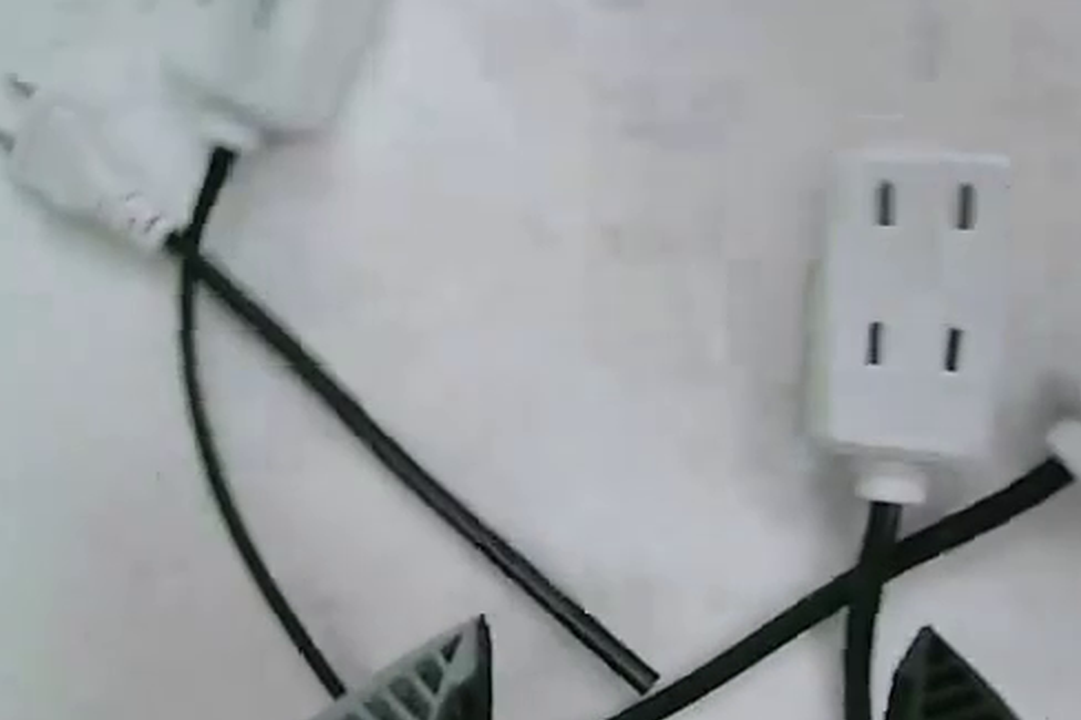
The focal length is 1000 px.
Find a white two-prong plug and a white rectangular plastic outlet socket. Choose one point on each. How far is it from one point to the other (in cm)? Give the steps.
White two-prong plug: pixel (83, 149), depth ≈ 18.9 cm
White rectangular plastic outlet socket: pixel (915, 295), depth ≈ 15.9 cm
Difference in the image plane ≈ 14.7 cm
Depth difference = 18.9 - 15.9 = 3.0 cm
Distance = √(difference in the image plane² + depth difference²) = √(14.7² + 3.0²) = 15.0 cm
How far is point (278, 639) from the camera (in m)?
0.20
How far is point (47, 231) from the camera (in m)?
0.19
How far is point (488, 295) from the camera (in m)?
0.18
